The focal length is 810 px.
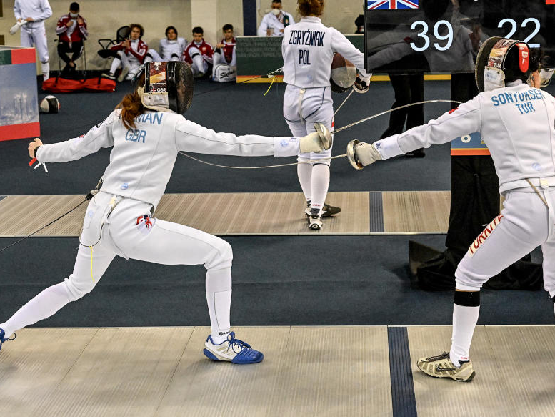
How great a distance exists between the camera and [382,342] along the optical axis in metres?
3.53

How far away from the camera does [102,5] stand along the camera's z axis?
13.1m

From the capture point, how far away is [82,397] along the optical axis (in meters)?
3.14

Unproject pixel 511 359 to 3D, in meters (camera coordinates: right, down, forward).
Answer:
(0.97, 0.63, 3.33)

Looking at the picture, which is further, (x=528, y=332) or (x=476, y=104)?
(x=528, y=332)

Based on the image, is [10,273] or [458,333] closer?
[458,333]

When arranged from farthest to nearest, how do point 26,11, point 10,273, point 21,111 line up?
point 26,11 > point 21,111 > point 10,273

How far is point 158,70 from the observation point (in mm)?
3142

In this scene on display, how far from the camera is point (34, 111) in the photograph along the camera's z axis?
8493 millimetres

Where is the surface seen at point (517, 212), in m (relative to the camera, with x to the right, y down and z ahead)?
(0.87, 0.01, 2.91)

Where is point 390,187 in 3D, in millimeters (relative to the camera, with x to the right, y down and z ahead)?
(874, -166, 6219)

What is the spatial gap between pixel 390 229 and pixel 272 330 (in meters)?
1.67

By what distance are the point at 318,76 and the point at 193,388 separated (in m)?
2.52

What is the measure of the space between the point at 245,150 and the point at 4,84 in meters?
5.75

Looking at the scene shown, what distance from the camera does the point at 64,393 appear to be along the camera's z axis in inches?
125

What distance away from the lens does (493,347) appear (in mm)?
3433

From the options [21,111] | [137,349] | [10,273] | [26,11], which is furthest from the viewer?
[26,11]

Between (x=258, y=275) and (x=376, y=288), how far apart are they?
0.67 metres

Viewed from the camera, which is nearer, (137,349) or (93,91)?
(137,349)

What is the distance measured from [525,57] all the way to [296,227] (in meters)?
2.52

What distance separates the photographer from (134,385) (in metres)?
3.23

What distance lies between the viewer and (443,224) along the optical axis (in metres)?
5.14

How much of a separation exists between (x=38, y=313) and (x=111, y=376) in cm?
40
